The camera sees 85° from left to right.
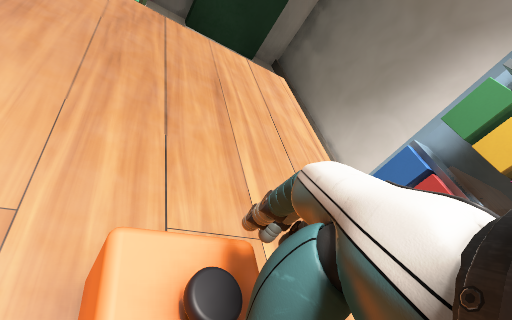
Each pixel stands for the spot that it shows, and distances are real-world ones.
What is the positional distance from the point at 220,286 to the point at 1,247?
19.5 centimetres

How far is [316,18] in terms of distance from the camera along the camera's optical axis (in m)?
3.58

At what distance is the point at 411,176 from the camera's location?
124.8cm

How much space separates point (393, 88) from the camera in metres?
2.39

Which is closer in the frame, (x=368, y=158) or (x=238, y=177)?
(x=238, y=177)

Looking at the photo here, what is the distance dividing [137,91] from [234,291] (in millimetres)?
411

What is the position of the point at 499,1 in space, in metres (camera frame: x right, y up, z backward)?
(1.637, 1.065, -1.881)

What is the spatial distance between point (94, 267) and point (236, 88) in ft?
1.93

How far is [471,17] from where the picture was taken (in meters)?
2.00

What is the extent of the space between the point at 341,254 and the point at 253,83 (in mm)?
796

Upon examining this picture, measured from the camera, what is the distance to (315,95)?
3217 mm

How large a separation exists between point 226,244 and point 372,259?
0.653 ft

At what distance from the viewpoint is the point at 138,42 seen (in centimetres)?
61.2

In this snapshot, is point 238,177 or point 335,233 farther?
point 238,177

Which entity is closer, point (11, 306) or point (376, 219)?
point (376, 219)

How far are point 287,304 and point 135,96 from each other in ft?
1.54

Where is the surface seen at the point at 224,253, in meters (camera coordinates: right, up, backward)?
(-0.027, -0.081, -0.241)

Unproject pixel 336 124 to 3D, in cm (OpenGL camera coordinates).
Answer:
(81.5, 35.9, -283.2)

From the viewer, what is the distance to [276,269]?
90 mm

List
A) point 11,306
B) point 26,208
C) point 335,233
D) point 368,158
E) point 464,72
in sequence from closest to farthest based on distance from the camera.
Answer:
point 335,233, point 11,306, point 26,208, point 464,72, point 368,158

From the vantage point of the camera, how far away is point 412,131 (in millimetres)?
2156

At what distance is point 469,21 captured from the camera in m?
2.01

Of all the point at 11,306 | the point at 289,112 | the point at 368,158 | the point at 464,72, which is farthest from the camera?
the point at 368,158
